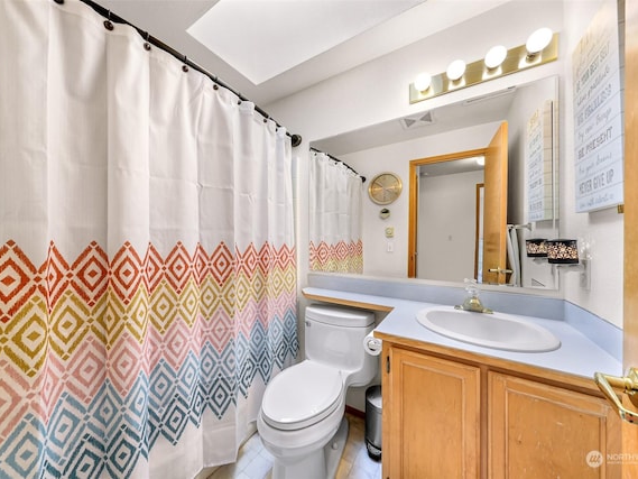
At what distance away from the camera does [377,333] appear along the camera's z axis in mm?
974

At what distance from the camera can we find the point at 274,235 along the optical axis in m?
1.55

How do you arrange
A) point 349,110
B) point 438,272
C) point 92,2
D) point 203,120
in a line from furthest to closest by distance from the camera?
point 349,110 → point 438,272 → point 203,120 → point 92,2

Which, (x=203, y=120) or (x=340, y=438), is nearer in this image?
(x=203, y=120)

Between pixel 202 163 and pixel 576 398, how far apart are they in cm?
157

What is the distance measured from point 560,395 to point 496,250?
70 centimetres

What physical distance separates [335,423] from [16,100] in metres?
1.61

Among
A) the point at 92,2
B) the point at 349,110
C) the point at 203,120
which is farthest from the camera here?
the point at 349,110

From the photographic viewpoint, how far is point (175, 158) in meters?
0.99

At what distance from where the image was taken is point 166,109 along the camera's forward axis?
966 mm

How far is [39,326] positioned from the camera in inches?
26.0

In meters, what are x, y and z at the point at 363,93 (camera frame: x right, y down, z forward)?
(0.29, -0.96, 1.58)

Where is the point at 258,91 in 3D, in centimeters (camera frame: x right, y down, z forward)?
(-46, -110, 177)

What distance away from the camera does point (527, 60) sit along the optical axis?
116 cm

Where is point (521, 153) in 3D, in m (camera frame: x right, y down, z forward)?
(0.98, -0.42, 1.20)

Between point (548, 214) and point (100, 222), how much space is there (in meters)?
1.81

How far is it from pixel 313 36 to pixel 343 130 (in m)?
0.54

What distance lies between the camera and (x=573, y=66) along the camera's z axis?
39.3 inches

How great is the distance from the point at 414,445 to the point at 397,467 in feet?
0.43

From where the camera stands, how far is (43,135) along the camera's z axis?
26.2 inches

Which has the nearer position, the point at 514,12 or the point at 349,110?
the point at 514,12

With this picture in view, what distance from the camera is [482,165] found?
130cm

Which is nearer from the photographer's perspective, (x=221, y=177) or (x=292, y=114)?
(x=221, y=177)
